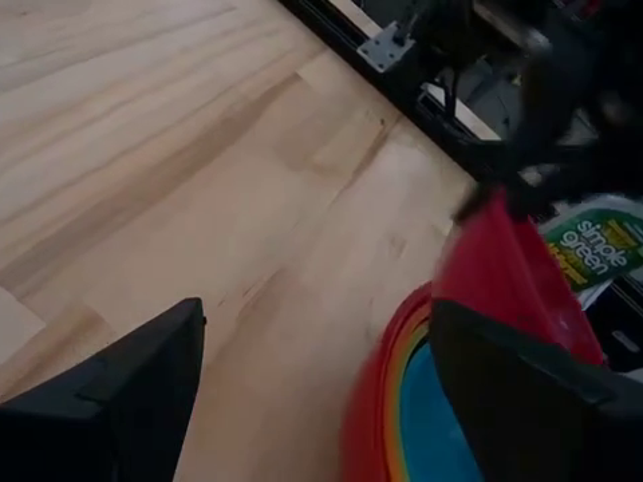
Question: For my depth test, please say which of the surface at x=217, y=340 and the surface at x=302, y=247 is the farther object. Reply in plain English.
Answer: That would be the surface at x=302, y=247.

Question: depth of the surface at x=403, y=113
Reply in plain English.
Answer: About 64.9 cm from the camera.

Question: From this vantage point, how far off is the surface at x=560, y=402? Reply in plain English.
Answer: The camera is 6.7 cm from the surface at x=560, y=402.

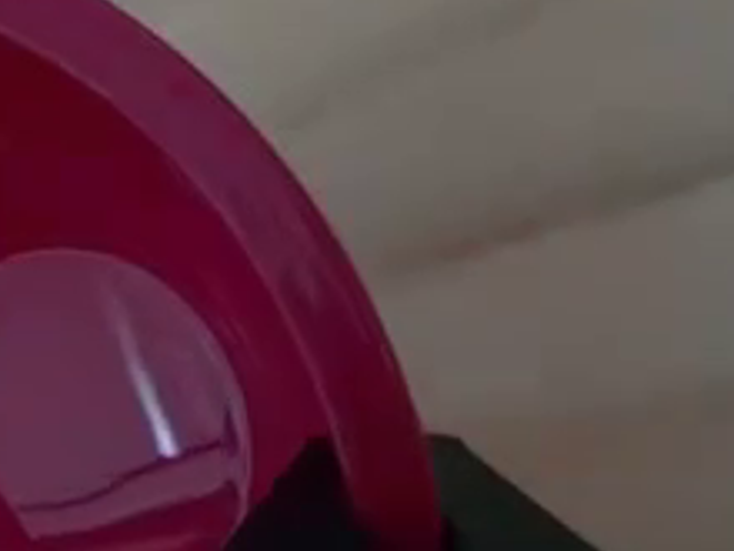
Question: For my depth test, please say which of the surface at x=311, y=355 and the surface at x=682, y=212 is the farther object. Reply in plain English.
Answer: That would be the surface at x=682, y=212.

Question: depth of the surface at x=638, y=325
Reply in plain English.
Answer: About 14.4 cm from the camera.

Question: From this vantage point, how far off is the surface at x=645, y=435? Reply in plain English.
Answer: The camera is 14.3 cm from the surface at x=645, y=435.

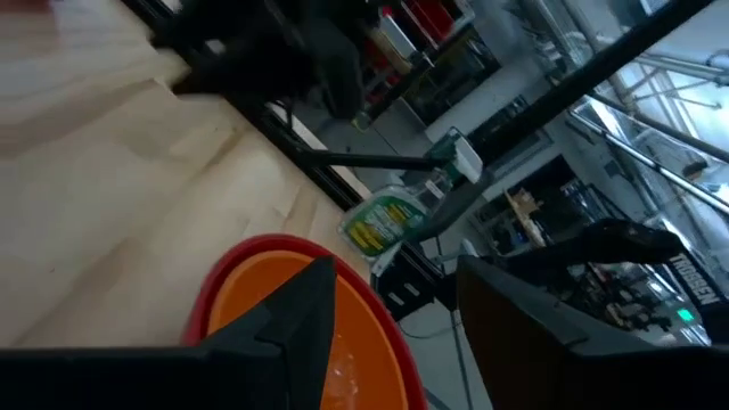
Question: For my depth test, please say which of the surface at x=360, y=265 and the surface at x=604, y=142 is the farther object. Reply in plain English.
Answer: That would be the surface at x=604, y=142.

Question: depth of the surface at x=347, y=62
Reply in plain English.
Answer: About 19.6 cm from the camera.

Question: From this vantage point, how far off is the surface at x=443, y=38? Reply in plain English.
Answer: The camera is 356.0 cm from the surface at x=443, y=38.

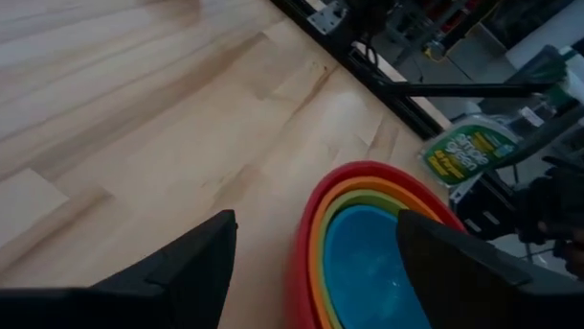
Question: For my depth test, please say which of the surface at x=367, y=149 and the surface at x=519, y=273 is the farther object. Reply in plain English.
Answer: That would be the surface at x=367, y=149.

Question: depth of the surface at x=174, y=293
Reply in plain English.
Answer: About 6.0 cm from the camera.

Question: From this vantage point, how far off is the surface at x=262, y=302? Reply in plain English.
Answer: The camera is 30.5 cm from the surface at x=262, y=302.

